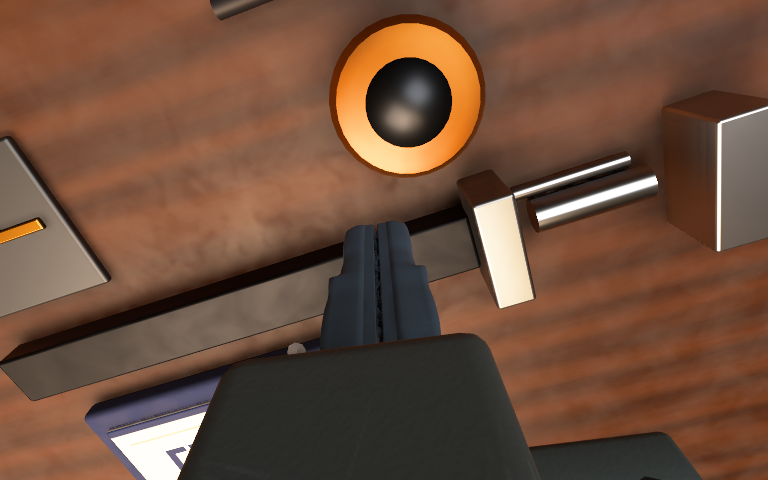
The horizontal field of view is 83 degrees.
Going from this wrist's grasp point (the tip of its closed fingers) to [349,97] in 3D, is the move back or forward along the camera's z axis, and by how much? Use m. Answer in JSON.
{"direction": "forward", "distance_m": 0.096}

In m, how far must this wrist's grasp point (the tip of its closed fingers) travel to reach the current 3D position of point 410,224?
0.181

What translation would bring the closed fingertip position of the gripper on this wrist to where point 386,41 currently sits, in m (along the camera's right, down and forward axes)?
(0.004, -0.117, 0.084)

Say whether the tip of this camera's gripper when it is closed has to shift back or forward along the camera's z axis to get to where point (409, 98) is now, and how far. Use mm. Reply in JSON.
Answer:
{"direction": "forward", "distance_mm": 88}

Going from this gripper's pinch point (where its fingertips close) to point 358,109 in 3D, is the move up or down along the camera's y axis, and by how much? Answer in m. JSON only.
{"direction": "up", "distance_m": 0.082}

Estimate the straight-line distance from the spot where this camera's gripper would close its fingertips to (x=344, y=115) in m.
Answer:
0.130

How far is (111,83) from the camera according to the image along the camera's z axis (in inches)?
12.00

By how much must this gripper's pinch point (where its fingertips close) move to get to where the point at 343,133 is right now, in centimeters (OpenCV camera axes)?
(-2.4, -6.9, 10.7)

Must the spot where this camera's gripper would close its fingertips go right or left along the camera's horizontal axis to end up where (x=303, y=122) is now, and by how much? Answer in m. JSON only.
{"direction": "left", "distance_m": 0.057}

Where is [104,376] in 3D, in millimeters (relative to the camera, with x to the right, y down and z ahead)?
(-246, 120, 381)

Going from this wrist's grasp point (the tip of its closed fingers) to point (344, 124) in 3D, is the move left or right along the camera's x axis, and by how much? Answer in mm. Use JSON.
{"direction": "left", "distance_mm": 23}

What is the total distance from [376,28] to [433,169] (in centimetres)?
9.3

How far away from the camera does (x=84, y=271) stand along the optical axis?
359 mm

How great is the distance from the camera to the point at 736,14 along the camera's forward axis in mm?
299

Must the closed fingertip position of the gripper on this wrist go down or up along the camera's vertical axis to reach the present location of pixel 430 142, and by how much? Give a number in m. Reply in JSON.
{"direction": "up", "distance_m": 0.064}

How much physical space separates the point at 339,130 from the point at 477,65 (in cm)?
9.4

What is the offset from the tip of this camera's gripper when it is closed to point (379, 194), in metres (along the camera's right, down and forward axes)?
(-0.001, -0.038, 0.178)

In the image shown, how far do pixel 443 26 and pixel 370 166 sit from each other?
95mm

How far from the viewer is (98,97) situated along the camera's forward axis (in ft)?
1.012

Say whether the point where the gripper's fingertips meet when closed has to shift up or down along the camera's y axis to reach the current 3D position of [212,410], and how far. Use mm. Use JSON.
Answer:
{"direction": "down", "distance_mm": 16}
